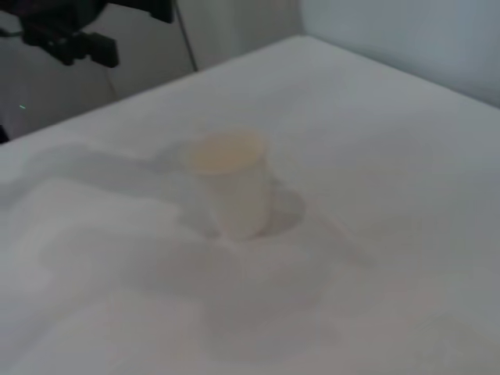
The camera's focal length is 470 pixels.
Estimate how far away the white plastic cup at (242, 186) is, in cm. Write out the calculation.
Actual span ≈ 9.4 cm
Edge pixels: (217, 134), (263, 229)
Span in pixels = sqrt((263 - 217)^2 + (229 - 134)^2) = 106 px
Distance from the camera = focal length * actual span / span in pixels = 470 * 9.4 / 106 = 41.7 cm
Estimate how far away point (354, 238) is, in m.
0.393
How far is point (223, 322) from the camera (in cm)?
35.0
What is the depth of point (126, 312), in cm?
37.6
